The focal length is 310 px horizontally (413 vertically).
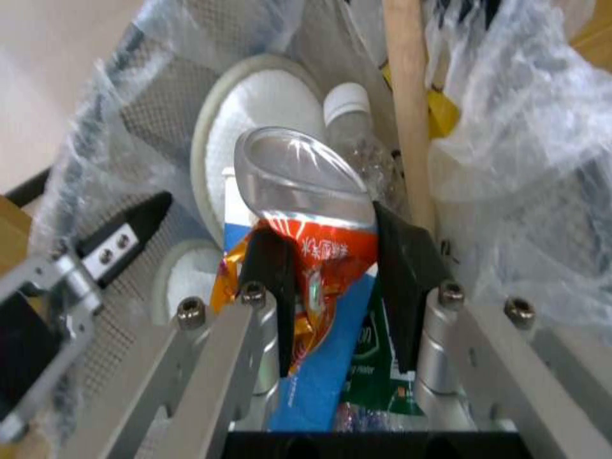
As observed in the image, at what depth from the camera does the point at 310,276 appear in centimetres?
11.1

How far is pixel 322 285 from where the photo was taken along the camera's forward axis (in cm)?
11.3

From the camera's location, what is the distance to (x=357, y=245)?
0.370 ft

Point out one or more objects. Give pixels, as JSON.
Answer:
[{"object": "crushed red-and-silver can", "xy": [305, 210]}]
